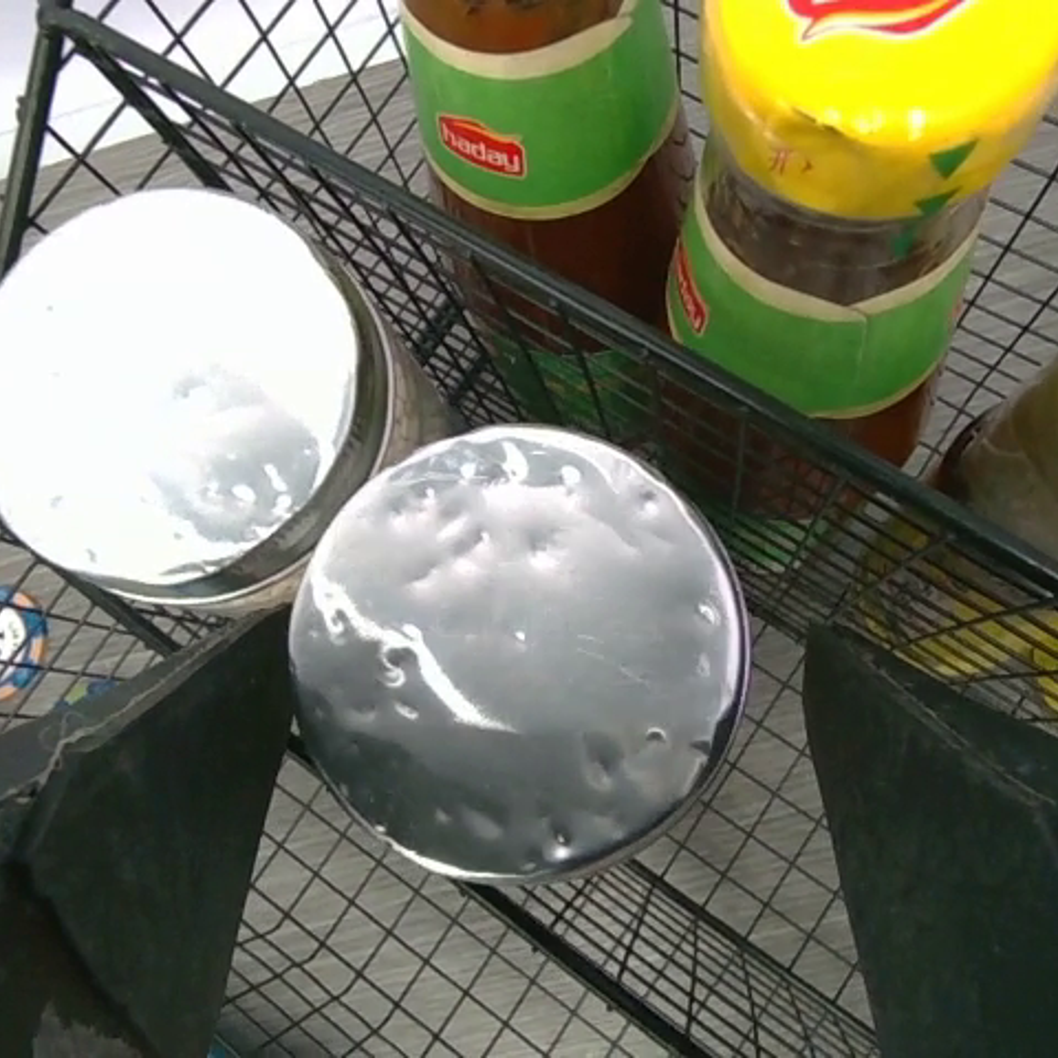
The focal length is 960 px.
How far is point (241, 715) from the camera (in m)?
0.128
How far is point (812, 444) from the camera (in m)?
0.108
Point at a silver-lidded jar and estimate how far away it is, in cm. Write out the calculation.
Location: (516, 633)
Endpoints: (357, 815), (678, 494)
Size in pixels = √((678 − 357)² + (815 − 494)²) = 454 px
Real size ≈ 5.5 cm
Depth = focal length × real size ÷ size in pixels = 960 × 5.5 ÷ 454 = 11.6 cm
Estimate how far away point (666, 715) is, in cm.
11.2
